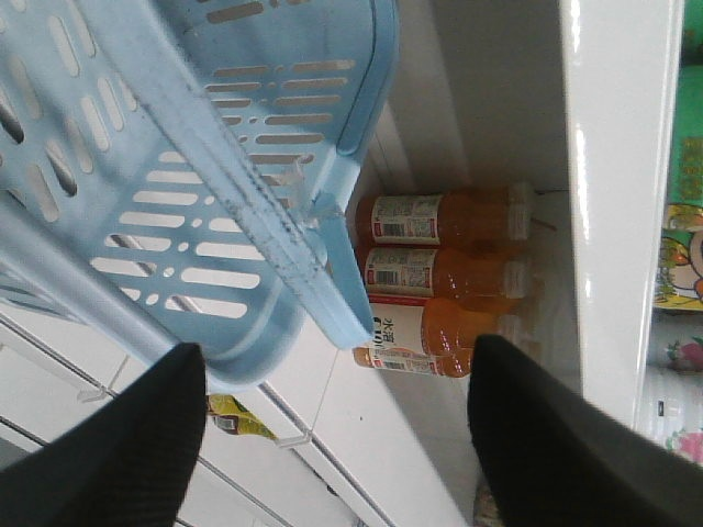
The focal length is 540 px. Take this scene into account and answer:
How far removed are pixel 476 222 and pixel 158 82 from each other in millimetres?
533

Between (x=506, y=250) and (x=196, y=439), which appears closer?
(x=196, y=439)

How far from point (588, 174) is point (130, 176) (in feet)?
0.93

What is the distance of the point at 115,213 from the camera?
34.1cm

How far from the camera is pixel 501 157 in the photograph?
2.157 feet

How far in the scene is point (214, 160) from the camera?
0.13m

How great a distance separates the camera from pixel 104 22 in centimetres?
10.4

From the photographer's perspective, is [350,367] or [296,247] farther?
[350,367]

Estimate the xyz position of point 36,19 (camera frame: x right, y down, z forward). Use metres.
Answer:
(-0.170, -0.126, 0.305)

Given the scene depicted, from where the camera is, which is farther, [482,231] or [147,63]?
[482,231]

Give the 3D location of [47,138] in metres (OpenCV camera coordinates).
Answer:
(-0.168, -0.060, 0.313)

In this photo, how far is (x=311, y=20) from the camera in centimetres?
36.2

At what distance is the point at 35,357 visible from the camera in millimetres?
641

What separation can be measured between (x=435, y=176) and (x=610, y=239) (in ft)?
1.63

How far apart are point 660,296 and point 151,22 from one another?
0.914 feet

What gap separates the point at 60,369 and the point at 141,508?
667 millimetres

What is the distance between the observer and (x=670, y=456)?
0.08 metres

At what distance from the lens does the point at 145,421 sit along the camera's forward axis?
8.6cm

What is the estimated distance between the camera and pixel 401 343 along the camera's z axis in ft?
1.89

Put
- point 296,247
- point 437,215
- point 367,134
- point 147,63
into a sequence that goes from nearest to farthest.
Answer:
1. point 147,63
2. point 296,247
3. point 367,134
4. point 437,215

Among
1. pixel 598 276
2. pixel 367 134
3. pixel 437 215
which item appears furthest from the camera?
pixel 437 215

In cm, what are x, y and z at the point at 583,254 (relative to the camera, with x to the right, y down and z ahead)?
(10.4, 0.5, 23.1)

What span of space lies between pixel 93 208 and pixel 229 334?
15.4 cm
